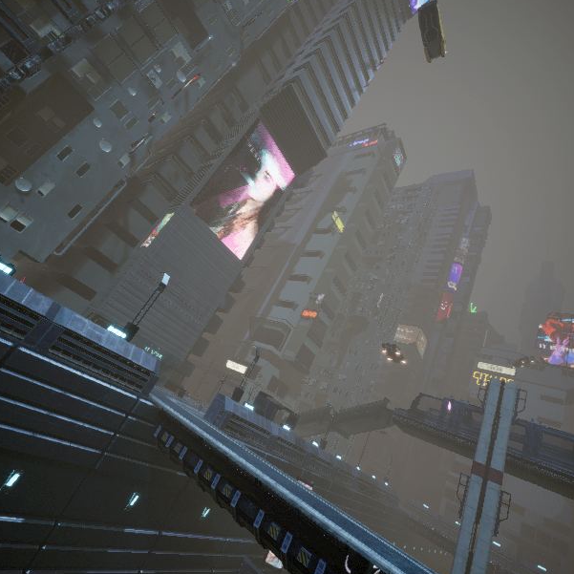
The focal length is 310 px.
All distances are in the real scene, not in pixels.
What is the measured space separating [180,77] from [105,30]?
6.45 m

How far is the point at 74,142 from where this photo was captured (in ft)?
77.6

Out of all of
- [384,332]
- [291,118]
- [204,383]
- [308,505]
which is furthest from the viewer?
[384,332]

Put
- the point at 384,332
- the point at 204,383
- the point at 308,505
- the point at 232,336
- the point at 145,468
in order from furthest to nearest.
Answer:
the point at 384,332 > the point at 232,336 > the point at 204,383 > the point at 145,468 > the point at 308,505

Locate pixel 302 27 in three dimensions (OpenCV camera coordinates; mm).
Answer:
(2185, -36671, 44031)

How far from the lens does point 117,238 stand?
27679mm

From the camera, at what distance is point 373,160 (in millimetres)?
71857

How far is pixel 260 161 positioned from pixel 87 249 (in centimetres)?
3804

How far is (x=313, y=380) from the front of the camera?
66968 mm

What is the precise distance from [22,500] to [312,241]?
55.9 m

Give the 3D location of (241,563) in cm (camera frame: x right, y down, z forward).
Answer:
(-337, 2040, 2211)

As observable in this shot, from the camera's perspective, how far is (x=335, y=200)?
67470 mm

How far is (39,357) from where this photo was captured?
12786mm

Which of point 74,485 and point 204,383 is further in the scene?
point 204,383

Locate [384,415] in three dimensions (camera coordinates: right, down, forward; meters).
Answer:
(11.49, 15.22, 35.70)

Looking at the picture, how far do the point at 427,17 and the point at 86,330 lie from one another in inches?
1406

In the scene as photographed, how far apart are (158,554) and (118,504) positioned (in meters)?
4.57

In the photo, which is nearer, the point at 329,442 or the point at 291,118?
the point at 291,118

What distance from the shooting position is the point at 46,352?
13288mm

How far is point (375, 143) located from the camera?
7270 cm

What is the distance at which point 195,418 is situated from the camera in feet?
61.0

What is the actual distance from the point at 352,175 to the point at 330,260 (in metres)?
22.7
